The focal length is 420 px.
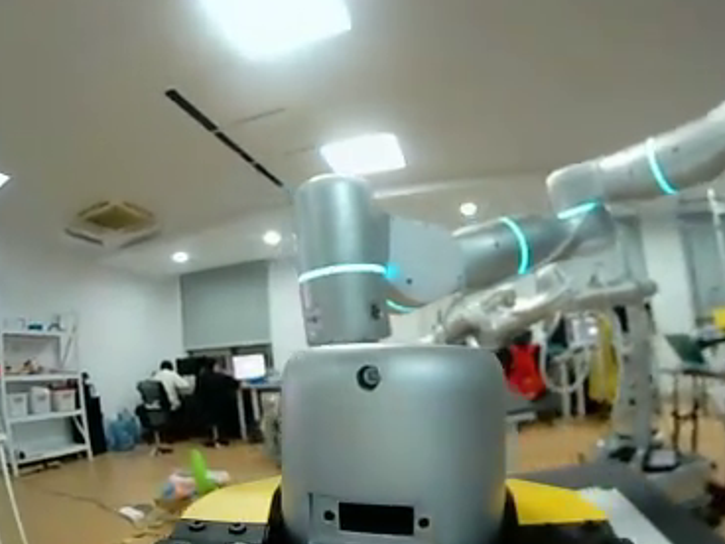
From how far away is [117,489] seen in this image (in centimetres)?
268.0

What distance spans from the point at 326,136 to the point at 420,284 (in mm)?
2808

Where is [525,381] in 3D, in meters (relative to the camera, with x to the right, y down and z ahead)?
(1.668, 1.120, 3.972)

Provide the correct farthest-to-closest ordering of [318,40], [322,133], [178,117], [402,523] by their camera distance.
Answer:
[322,133] > [178,117] > [318,40] > [402,523]

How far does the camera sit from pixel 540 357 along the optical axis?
410.0 centimetres

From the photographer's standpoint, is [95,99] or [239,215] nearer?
[95,99]

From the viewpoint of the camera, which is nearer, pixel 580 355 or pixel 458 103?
pixel 458 103

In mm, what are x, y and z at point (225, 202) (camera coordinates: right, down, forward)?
(-1369, -707, 3985)

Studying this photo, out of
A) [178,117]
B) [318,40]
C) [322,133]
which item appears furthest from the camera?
[322,133]

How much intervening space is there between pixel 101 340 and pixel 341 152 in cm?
378.8

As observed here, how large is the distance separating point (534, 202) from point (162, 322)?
5086 mm

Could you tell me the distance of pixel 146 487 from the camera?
2.81 m

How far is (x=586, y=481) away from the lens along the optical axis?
548 mm

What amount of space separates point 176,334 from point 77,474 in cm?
273.0

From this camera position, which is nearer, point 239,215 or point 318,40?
point 318,40

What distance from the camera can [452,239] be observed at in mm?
516

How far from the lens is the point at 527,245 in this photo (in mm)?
619

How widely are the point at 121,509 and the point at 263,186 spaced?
9.814ft

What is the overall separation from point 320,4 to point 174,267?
14.898ft

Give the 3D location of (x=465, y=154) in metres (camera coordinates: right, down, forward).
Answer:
(0.886, -1.038, 3.483)

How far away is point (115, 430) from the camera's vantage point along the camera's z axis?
14.023 feet

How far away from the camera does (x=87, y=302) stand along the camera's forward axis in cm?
442.5

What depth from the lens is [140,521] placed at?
210.9 centimetres
